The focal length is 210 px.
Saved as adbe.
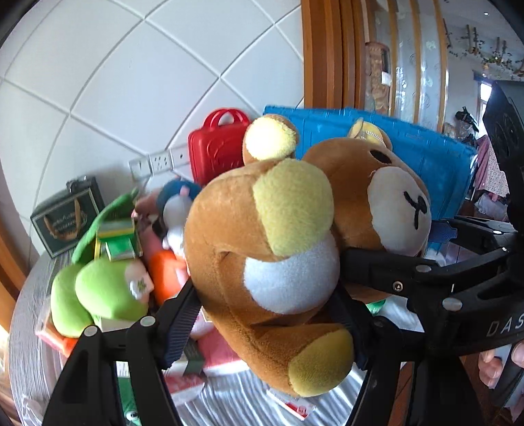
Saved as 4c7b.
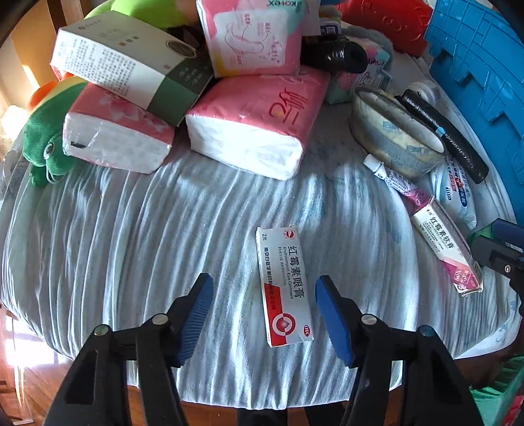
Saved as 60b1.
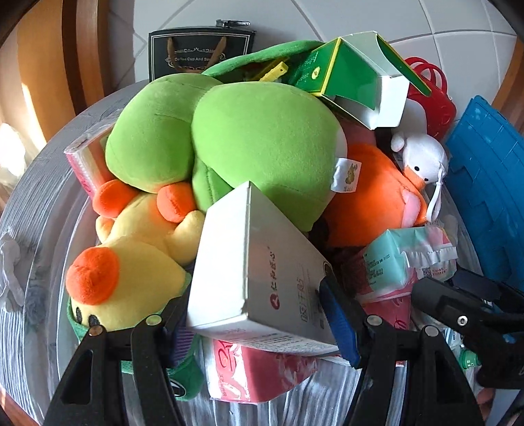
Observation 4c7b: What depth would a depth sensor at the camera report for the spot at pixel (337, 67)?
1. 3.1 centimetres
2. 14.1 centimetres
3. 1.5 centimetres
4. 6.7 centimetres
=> 2
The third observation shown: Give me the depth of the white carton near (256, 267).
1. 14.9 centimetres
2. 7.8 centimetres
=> 2
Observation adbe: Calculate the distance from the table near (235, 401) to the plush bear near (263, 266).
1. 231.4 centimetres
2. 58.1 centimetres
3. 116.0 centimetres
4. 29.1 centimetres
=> 4
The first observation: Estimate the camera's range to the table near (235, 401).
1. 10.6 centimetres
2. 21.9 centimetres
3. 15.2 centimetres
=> 2
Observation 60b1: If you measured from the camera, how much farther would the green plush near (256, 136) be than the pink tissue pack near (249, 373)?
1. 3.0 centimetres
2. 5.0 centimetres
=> 1
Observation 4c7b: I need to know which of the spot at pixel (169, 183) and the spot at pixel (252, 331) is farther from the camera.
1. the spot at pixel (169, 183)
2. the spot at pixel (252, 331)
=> 1
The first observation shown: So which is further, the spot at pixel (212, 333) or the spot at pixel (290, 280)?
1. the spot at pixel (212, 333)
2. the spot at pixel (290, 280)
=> 1
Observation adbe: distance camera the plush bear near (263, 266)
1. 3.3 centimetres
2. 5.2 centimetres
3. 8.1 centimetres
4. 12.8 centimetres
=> 3
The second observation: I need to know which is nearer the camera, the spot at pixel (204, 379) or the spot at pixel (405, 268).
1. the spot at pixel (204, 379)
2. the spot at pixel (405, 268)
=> 1
